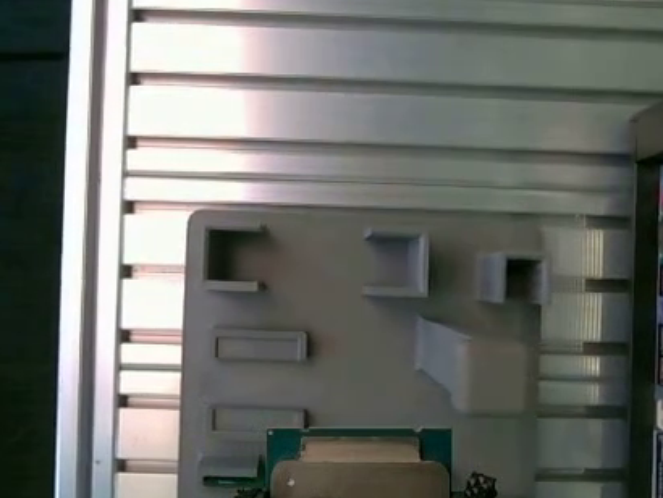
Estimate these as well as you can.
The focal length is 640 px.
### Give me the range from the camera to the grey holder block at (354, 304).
38.9 centimetres

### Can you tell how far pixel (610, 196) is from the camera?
40.4 centimetres

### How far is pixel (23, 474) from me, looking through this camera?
118.4 centimetres

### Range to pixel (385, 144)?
40.0 centimetres

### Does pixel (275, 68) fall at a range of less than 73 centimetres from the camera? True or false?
True

